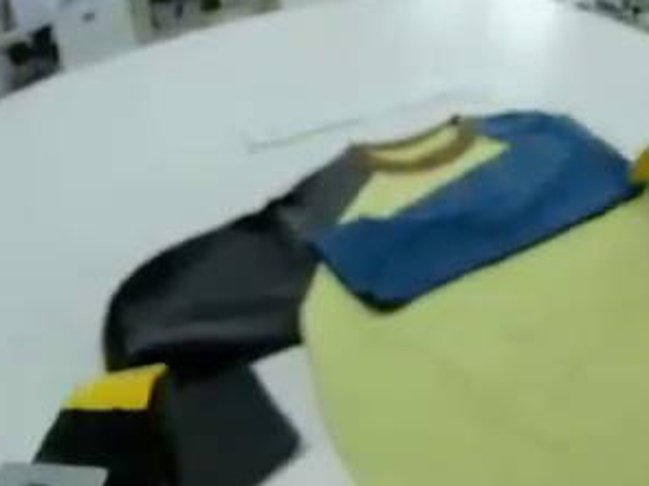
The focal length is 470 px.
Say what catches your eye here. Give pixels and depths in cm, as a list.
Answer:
- T-shirt (573, 377): 23.7 cm

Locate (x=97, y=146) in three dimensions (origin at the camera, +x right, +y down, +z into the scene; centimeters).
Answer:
(-31.4, -11.5, 57.4)

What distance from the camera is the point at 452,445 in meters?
0.227

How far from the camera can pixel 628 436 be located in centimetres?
20.0

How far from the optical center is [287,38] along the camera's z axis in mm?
793

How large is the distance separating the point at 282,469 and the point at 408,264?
0.166 metres

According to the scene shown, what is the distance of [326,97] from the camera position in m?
0.568

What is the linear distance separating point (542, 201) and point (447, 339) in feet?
0.513

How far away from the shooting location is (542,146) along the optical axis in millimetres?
411

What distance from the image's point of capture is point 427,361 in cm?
26.9

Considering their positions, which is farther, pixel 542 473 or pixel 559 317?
pixel 559 317

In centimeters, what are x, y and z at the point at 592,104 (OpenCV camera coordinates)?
(31.4, -16.2, 47.1)

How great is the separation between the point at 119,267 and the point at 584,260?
373 mm

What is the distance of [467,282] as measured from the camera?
308 millimetres

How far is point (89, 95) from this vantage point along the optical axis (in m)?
0.741

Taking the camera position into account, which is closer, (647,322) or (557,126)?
(647,322)

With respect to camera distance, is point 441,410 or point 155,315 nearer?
point 441,410

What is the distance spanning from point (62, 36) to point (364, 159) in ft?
6.926
